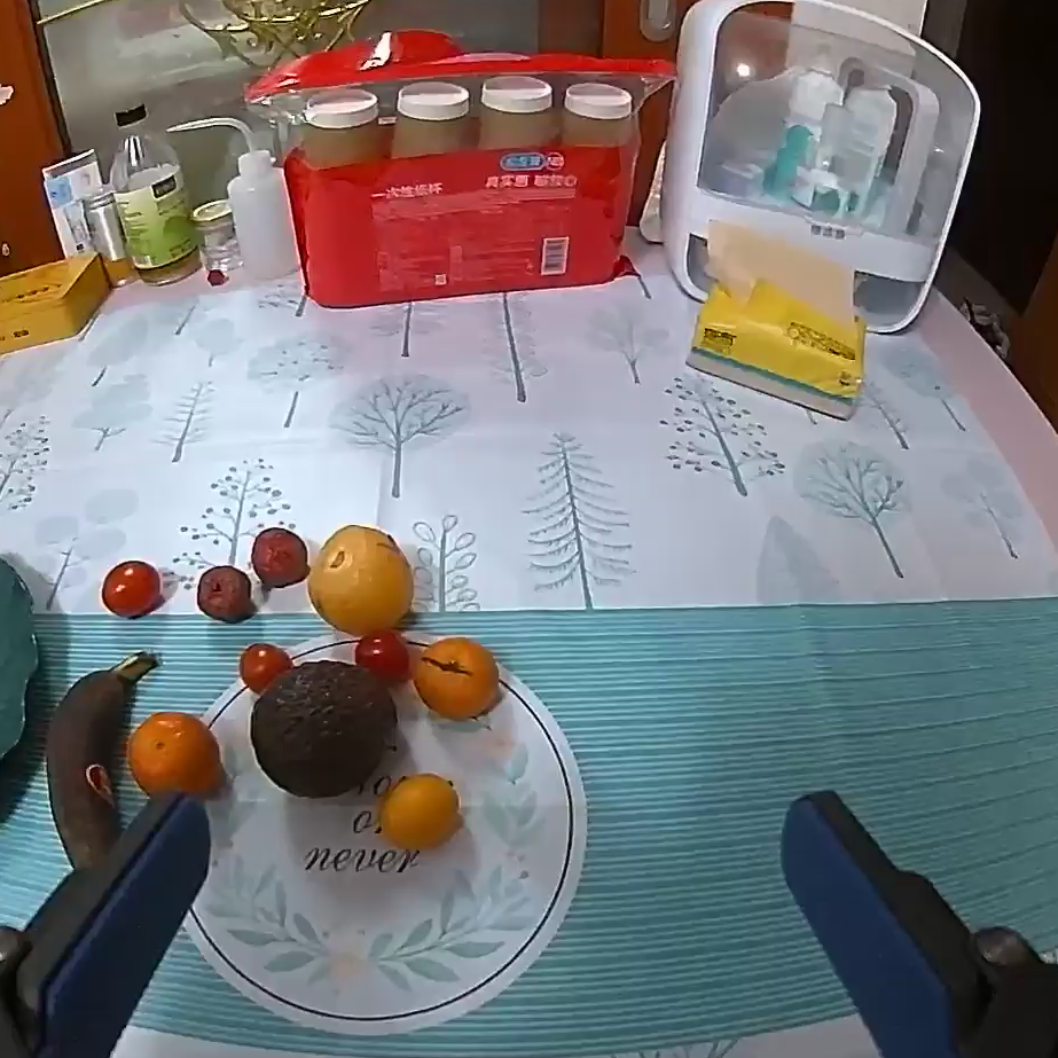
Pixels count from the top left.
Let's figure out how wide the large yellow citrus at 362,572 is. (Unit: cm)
5.5
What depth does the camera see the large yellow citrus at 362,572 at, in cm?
33.8
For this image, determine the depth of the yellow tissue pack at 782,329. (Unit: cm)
46.2
